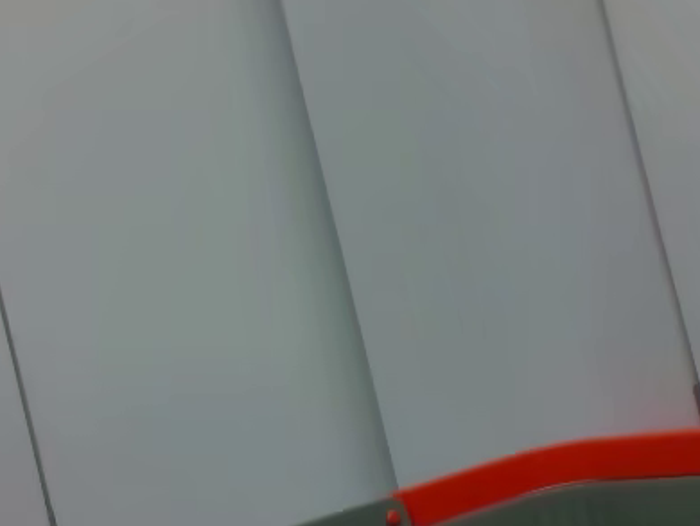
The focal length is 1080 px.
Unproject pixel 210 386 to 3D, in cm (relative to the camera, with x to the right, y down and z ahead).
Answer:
(-11.8, 10.5, 91.1)

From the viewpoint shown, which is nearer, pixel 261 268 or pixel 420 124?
pixel 420 124

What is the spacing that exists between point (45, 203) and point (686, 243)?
0.510 m

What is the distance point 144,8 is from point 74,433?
1.196 ft

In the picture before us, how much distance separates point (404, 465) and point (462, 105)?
0.307 metres

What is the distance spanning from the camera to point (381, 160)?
0.832 m

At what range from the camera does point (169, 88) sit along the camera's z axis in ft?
3.059

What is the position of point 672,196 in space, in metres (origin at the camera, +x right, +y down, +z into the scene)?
(0.171, -0.035, 0.594)

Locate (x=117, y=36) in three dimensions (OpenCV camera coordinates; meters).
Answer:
(-0.196, -0.190, 0.920)

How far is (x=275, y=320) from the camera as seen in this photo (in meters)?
0.944

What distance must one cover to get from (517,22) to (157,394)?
16.58 inches

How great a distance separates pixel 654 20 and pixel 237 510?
1.723 ft

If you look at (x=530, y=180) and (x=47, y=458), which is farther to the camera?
(x=47, y=458)

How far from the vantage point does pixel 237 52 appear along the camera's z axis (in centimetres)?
96.4

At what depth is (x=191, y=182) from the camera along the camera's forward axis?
92.9 centimetres

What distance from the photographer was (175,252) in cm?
91.3

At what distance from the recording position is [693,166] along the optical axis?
1.900ft

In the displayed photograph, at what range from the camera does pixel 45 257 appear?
34.07 inches

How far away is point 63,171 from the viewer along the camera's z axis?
0.883m

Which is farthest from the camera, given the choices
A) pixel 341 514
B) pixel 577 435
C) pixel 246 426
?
pixel 246 426

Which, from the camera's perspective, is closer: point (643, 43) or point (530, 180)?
point (643, 43)

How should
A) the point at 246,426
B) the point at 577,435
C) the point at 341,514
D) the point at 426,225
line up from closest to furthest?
the point at 341,514 < the point at 577,435 < the point at 426,225 < the point at 246,426

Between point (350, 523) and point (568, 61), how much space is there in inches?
11.55
